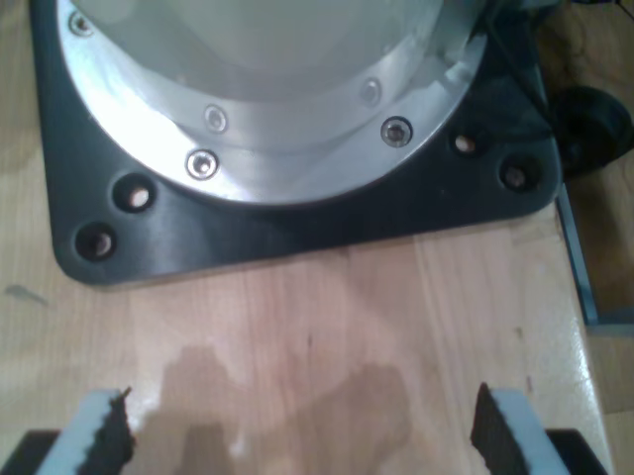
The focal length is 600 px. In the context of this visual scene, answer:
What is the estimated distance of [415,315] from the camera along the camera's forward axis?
173 millimetres

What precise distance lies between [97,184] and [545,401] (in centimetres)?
14.0

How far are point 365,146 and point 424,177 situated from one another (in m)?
0.022

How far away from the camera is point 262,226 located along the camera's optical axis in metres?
0.173

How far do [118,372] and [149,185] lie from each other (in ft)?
0.178

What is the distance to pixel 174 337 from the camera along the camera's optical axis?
0.568ft

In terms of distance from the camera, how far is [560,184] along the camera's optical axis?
0.570 feet

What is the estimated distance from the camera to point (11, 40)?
18.7 centimetres

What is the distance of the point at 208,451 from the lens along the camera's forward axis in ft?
0.552

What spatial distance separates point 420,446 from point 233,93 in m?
0.106

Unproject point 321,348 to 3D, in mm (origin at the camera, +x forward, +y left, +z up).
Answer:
(172, -1, -30)

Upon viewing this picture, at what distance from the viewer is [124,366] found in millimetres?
172

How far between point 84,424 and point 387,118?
10.5cm

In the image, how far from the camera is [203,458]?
0.168 meters

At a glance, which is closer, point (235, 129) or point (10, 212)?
point (235, 129)

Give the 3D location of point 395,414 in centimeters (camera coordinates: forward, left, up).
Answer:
(16.9, -2.2, -4.8)

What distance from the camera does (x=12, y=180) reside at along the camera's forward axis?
0.181 meters

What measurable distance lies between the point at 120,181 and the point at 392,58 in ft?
0.278

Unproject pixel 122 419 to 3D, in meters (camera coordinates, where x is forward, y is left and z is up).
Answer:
(0.121, 0.039, -0.035)
